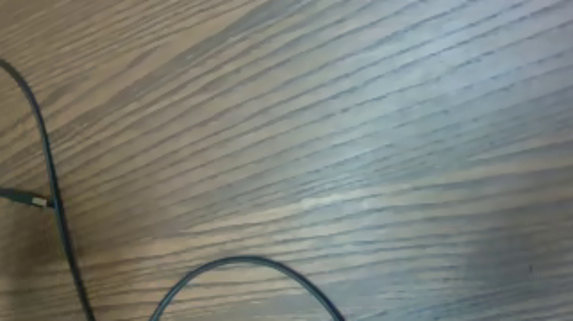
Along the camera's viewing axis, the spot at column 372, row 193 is 34 cm out.
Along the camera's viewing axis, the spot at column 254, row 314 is 36 cm out.
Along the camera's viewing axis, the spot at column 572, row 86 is 31 cm out.
